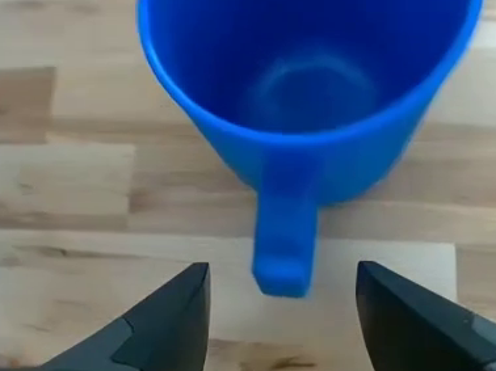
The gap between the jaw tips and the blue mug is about 12.2 cm.
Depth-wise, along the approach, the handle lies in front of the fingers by 1.9 cm.
